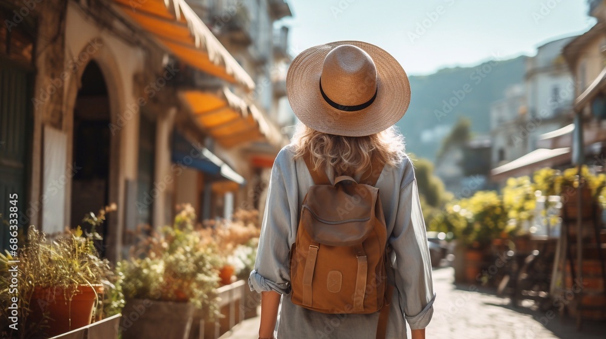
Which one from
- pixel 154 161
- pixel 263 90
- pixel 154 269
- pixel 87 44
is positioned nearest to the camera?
pixel 154 269

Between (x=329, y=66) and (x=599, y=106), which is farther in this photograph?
(x=599, y=106)

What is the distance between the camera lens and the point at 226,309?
6652 millimetres

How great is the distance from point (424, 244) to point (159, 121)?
8.88 m

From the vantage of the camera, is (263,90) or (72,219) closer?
(72,219)

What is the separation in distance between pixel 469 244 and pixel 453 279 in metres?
2.07

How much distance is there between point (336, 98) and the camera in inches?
98.4

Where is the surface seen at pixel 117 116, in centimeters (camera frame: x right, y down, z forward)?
(-253, -73, 877)

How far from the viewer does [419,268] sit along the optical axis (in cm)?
235

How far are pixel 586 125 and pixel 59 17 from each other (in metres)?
6.41

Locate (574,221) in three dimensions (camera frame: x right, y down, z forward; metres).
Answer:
(3.19, 0.61, 7.53)

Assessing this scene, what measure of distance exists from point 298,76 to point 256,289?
2.96ft

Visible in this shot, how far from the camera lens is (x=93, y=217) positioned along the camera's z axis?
13.6 ft

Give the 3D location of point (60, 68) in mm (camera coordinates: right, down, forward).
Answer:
(-2523, -1051, 6676)

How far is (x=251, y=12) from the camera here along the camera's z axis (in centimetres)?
2536

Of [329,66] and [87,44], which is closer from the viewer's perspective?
[329,66]

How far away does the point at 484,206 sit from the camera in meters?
11.9

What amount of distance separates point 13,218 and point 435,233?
25.8m

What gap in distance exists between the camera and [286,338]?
7.45 ft

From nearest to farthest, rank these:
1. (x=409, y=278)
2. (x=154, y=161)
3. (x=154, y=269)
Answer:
(x=409, y=278), (x=154, y=269), (x=154, y=161)

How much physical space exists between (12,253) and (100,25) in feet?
15.3

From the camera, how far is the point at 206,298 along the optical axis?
5418 mm

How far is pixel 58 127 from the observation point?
21.9 feet
